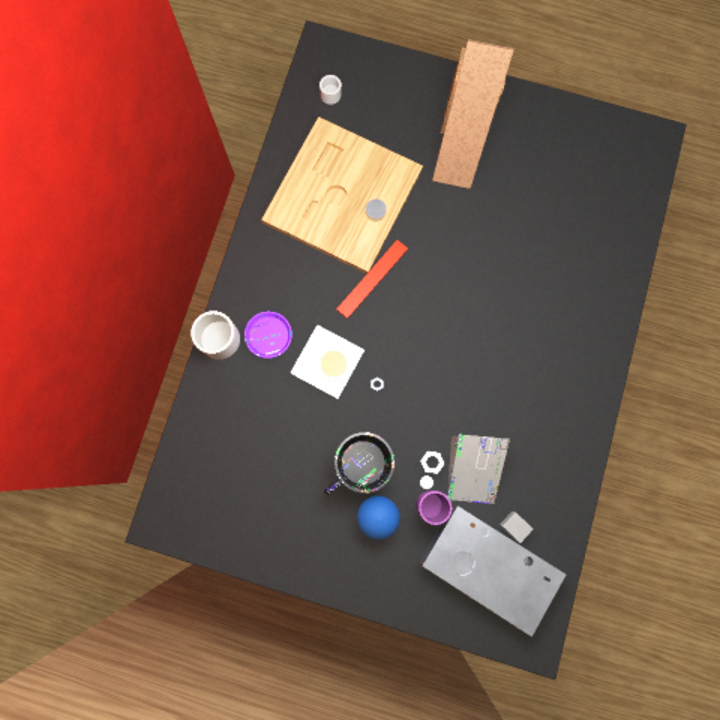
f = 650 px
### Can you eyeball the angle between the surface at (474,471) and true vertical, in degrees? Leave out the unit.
51

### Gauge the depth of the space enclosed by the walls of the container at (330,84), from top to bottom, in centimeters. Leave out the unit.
2

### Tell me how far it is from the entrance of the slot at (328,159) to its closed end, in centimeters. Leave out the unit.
1

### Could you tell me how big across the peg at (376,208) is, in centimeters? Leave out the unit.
3

